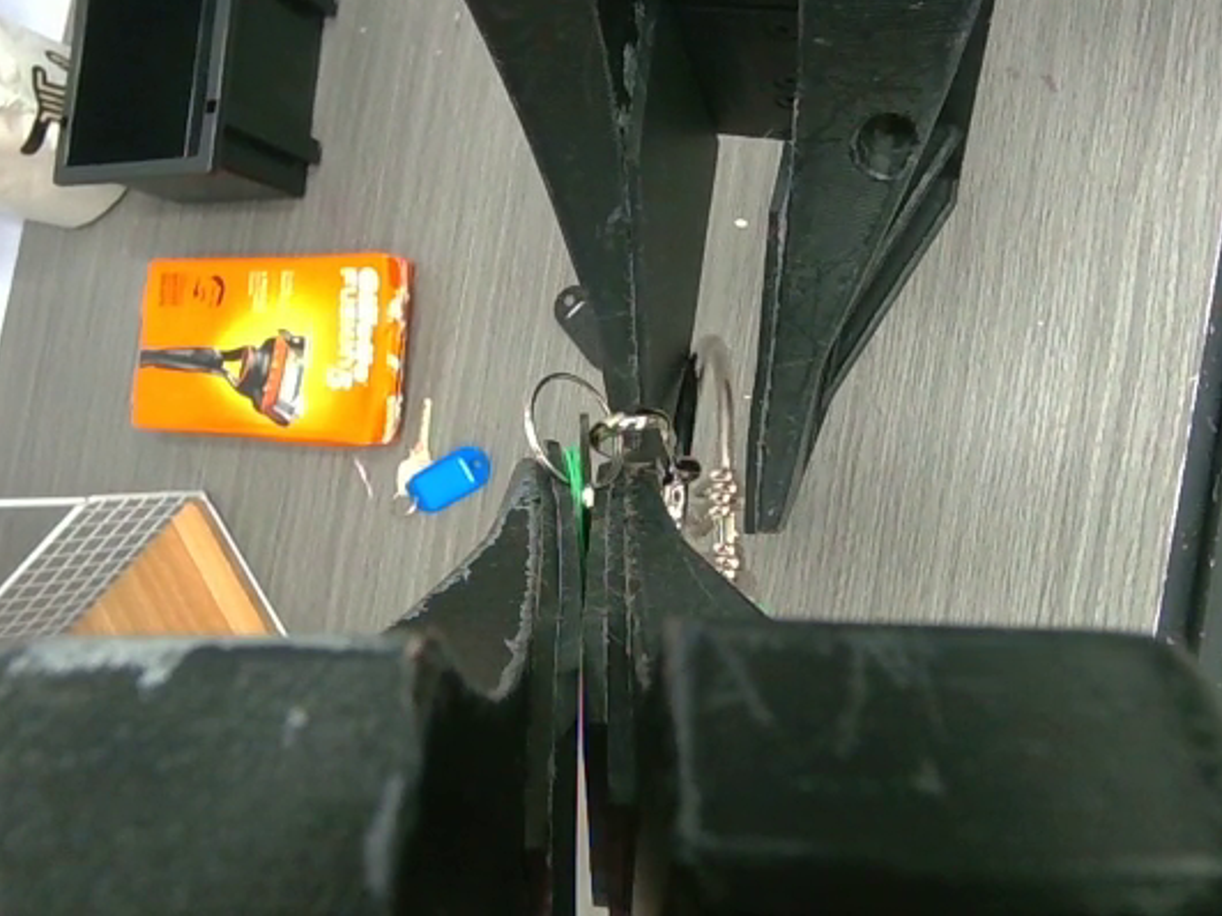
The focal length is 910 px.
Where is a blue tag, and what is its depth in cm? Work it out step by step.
Position in the image: (461, 472)
Edges: (416, 500), (487, 458)
Size in pixels = √((487 − 416)² + (500 − 458)²) = 82 px
Actual size ≈ 4.4 cm
Depth = focal length × actual size / size in pixels = 910 × 4.4 / 82 = 48.8 cm
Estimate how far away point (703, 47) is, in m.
0.155
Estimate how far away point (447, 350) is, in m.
0.471
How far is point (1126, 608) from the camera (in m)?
0.340
